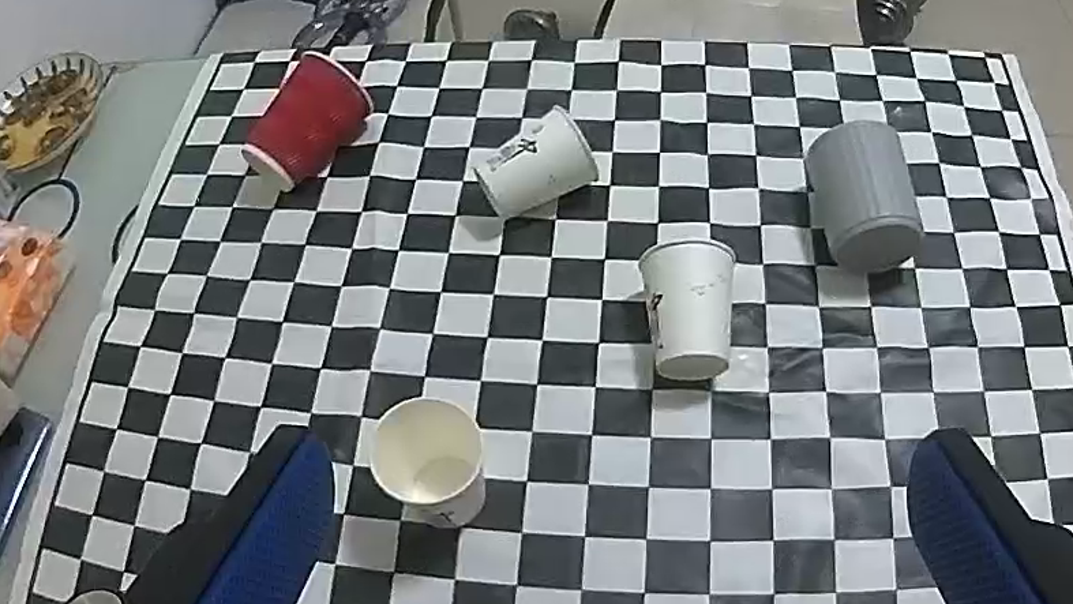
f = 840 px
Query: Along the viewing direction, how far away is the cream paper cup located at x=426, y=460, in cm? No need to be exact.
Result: ~51 cm
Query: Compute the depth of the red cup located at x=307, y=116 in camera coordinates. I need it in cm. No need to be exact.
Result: ~72 cm
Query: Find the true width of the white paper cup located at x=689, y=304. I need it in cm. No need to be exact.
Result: ~6 cm
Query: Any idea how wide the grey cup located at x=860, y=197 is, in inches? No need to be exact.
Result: ~3 in
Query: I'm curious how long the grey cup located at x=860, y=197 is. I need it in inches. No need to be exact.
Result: ~5 in
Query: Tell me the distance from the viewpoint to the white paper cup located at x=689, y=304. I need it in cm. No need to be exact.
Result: ~60 cm
